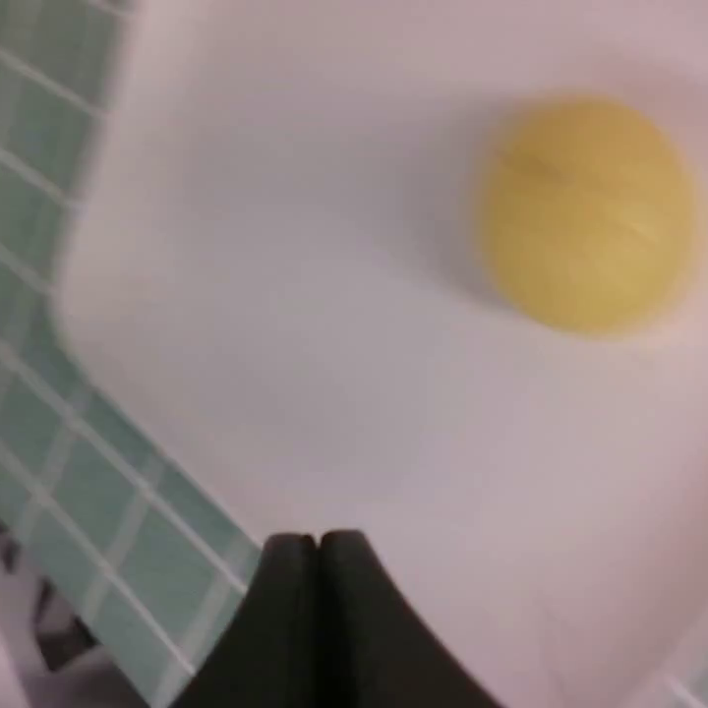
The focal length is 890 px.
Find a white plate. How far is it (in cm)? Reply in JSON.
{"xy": [322, 324], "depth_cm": 31.7}
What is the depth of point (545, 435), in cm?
26.7
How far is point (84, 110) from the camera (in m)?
0.399
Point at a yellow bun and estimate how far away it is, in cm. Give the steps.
Position in the image: (588, 213)
Edges: (475, 215), (702, 215)
Span in the image = 702 - 475 = 227 px
Real span ≈ 5.8 cm
Distance from the camera = focal length * real span / span in the image = 890 * 5.8 / 227 = 22.7 cm
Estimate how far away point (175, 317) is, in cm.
35.8
